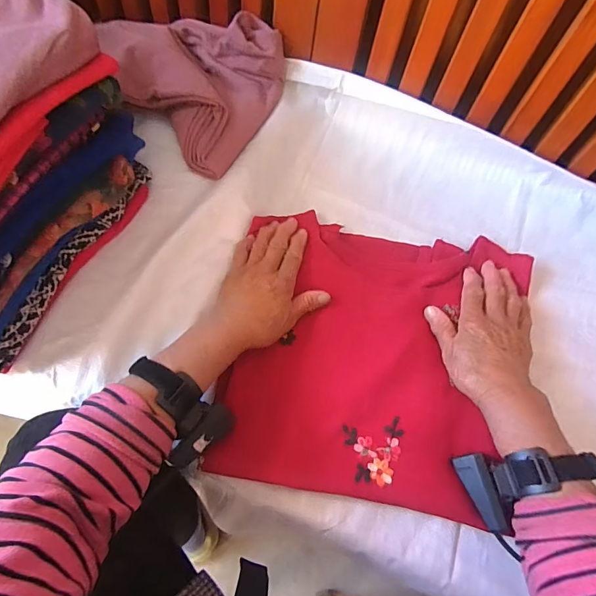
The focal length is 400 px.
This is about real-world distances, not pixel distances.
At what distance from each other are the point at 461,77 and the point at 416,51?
0.191ft

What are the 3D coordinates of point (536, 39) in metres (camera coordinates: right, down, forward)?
(0.230, -0.248, 0.441)

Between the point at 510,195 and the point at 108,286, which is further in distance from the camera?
the point at 510,195

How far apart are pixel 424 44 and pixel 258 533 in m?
0.777

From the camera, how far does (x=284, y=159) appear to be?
0.528 meters

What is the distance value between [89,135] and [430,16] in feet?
1.219

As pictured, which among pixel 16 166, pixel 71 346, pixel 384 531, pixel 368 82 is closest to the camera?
pixel 16 166

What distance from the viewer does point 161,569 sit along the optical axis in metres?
0.523

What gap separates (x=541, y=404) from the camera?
37.6 cm

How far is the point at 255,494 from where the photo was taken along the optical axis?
37.2cm

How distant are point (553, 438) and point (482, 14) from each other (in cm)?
41.3

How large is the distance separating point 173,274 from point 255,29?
1.038ft

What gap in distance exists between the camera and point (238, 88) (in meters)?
0.532

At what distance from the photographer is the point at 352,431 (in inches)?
15.43

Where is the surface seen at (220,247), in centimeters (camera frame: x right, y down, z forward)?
(-9.4, -5.5, 47.4)

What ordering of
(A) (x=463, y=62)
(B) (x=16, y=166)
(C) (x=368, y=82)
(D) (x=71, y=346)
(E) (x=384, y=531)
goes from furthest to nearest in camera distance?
(C) (x=368, y=82), (A) (x=463, y=62), (D) (x=71, y=346), (E) (x=384, y=531), (B) (x=16, y=166)

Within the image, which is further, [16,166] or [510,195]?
[510,195]

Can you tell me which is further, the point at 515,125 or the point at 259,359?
the point at 515,125

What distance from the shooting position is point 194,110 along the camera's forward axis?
507 mm

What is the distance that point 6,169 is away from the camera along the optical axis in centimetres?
32.4

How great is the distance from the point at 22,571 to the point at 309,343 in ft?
1.003

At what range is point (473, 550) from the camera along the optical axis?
1.211 ft

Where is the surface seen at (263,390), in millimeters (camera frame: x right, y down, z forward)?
(-38, 99, 403)
